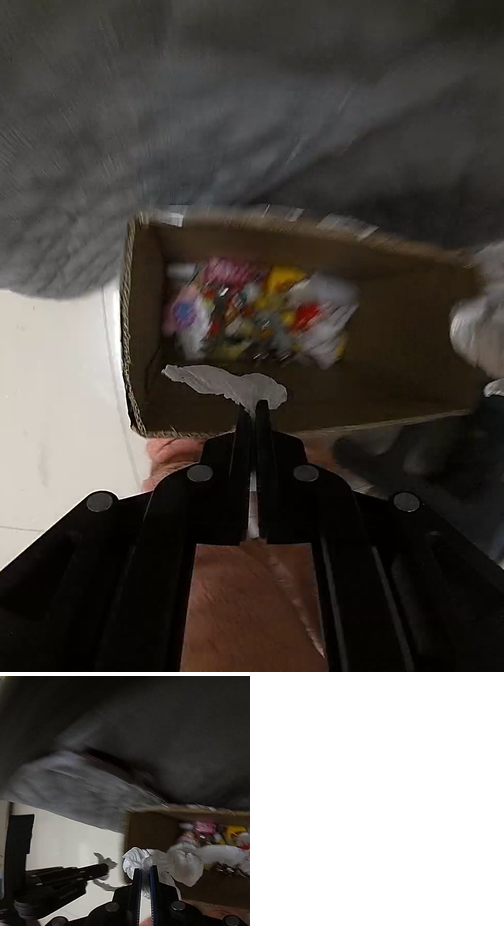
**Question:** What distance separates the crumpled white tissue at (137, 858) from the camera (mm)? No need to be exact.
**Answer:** Its depth is about 135 mm.

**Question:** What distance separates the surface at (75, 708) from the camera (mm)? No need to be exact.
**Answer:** Its depth is about 110 mm.

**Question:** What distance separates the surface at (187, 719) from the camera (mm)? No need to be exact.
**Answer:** Its depth is about 123 mm.

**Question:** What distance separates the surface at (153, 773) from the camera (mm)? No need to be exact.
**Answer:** Its depth is about 235 mm.

